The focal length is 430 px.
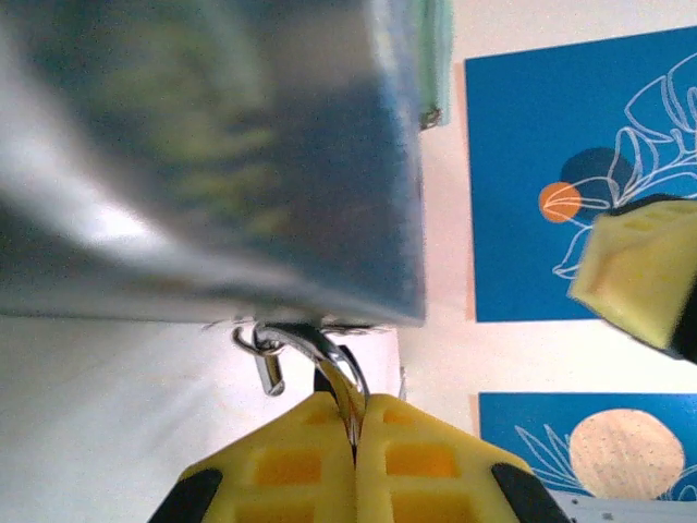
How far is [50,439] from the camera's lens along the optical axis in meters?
0.09

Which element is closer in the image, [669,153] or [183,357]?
[183,357]

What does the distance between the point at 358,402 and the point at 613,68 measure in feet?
2.35

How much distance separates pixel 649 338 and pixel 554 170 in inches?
21.78

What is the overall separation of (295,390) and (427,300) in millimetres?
513

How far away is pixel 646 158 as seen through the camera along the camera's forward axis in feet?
2.04

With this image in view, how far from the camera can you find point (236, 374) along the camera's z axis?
0.17 m

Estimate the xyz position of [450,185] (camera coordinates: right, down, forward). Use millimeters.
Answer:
(160, -119, 679)

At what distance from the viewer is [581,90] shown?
0.62 m

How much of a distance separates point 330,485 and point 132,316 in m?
0.08

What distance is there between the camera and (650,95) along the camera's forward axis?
1.991ft

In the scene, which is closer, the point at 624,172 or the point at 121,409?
the point at 121,409

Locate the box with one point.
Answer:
[218,154]

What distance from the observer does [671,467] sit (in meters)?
0.68

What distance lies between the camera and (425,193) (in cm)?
68.8

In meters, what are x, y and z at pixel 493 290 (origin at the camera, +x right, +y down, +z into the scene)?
(0.235, 0.048, 0.695)

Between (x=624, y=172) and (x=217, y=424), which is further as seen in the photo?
(x=624, y=172)

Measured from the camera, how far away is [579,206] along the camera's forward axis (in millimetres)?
648
